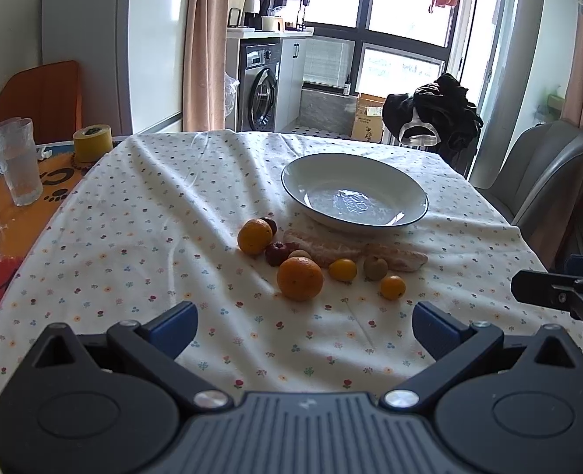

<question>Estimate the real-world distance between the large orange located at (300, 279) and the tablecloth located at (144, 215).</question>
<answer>It comes to 23.5 centimeters.</answer>
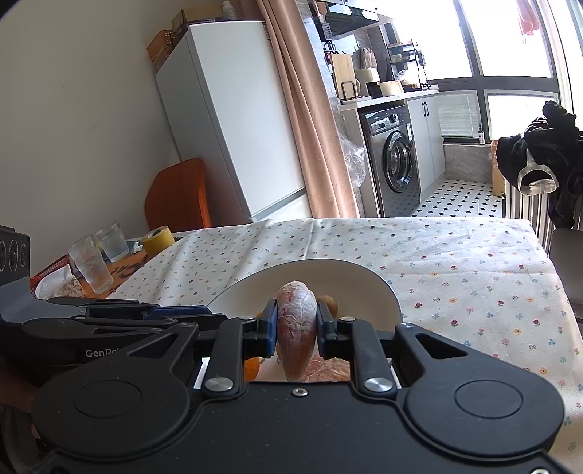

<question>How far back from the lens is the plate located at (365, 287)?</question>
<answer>Its depth is about 25.9 centimeters.</answer>
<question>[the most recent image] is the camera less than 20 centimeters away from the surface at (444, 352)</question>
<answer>Yes.</answer>
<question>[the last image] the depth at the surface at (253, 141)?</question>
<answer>That's 105.6 centimeters.</answer>
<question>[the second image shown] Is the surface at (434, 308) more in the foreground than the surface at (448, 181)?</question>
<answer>Yes.</answer>
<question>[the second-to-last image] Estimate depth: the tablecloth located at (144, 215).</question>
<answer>The camera is 39.9 centimeters from the tablecloth located at (144, 215).</answer>
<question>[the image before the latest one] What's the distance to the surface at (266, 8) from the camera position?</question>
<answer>It's roughly 240.2 centimeters from the lens.</answer>
